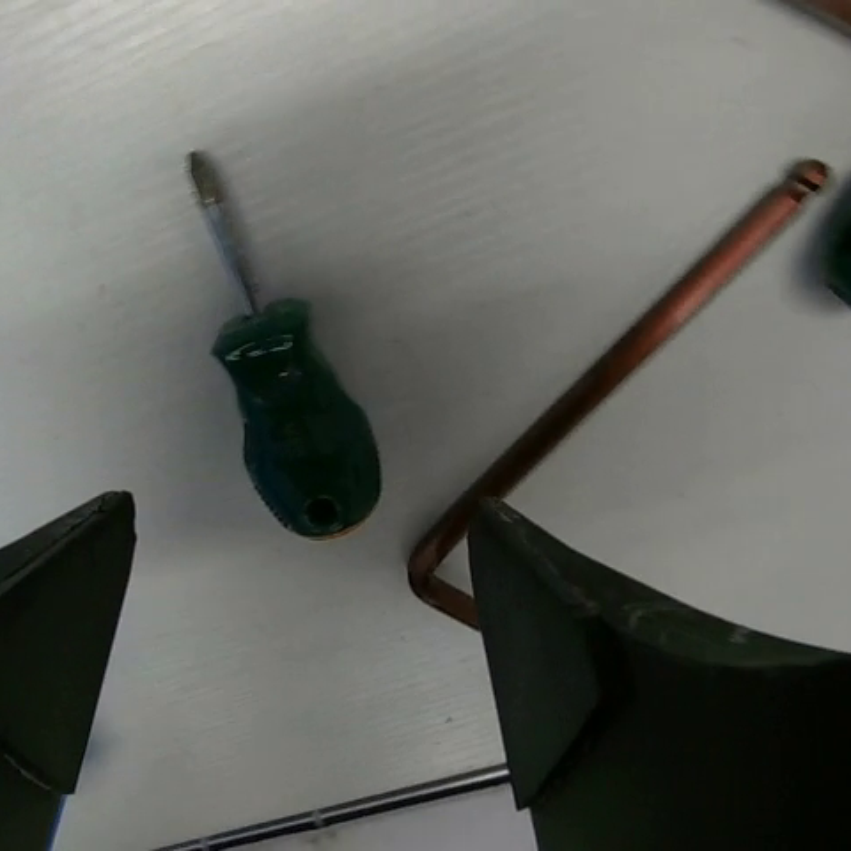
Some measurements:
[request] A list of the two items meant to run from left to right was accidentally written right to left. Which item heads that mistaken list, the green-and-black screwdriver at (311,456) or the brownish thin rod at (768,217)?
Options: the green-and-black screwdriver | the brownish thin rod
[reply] the brownish thin rod
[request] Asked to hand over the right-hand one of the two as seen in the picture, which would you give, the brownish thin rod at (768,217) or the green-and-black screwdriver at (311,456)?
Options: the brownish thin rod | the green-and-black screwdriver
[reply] the brownish thin rod
